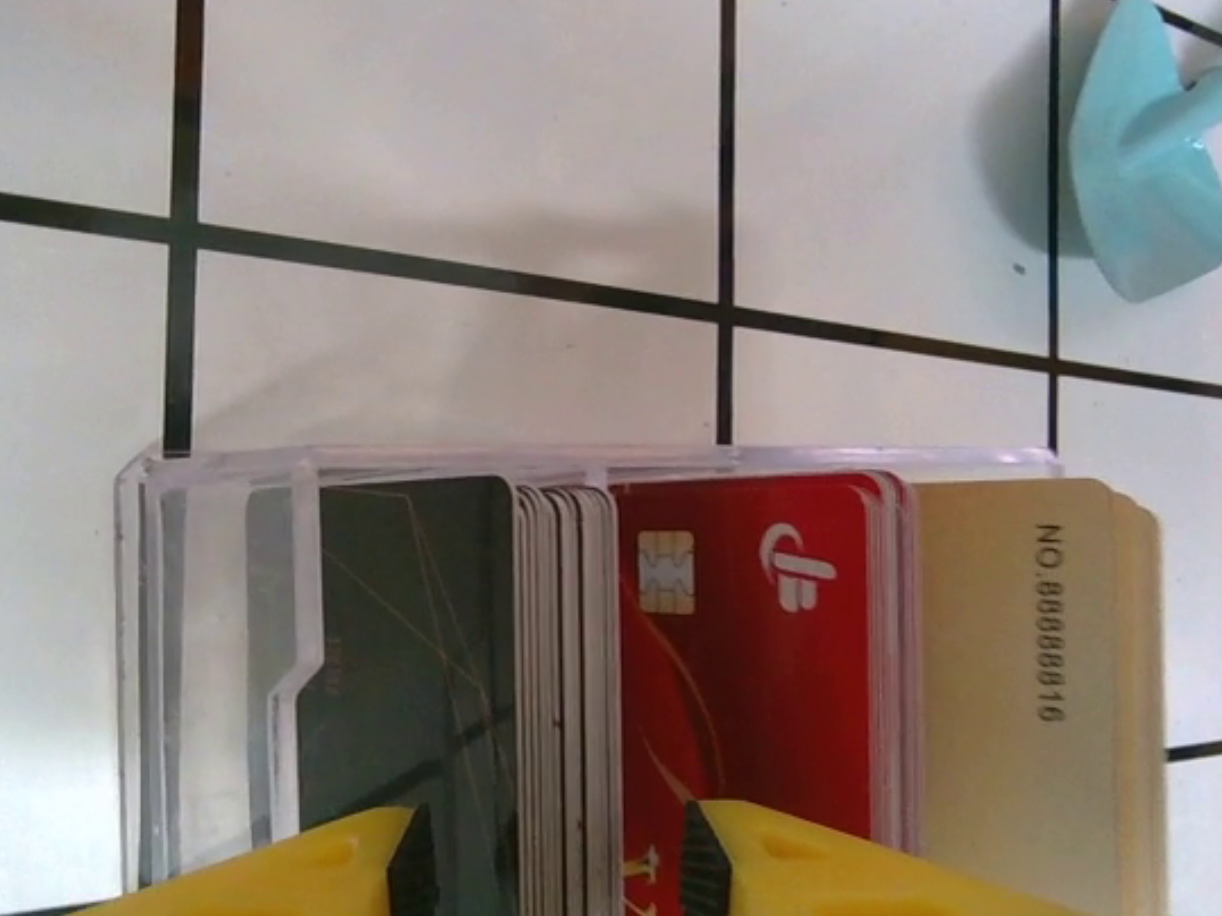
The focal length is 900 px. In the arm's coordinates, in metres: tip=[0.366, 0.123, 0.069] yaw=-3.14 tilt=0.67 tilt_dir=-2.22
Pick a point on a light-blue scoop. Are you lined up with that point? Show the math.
Light-blue scoop: at (1146, 182)
Going straight down, the gripper lands at: (558, 852)
Offset right in the image ~ 0.189 m
Offset up in the image ~ 0.124 m
Image right, in the arm's axes = (cos(yaw), sin(yaw)) = (cos(-3.14), sin(-3.14)) = (-1.000, -0.002)
Image up, in the arm's axes = (-sin(yaw), cos(yaw)) = (0.002, -1.000)
Move = offset right * image right + offset up * image up = 0.189 * (-1.000, -0.002) + 0.124 * (0.002, -1.000) = (-0.189, -0.124) m
New position = tip + move = (0.366, 0.123) + (-0.189, -0.124) = (0.177, -0.001) m
Length of the move = sqrt((-0.189)**2 + (-0.124)**2) = 0.226 m
Lined up (within 0.02 m)? 0.226 >= 0.02, so no
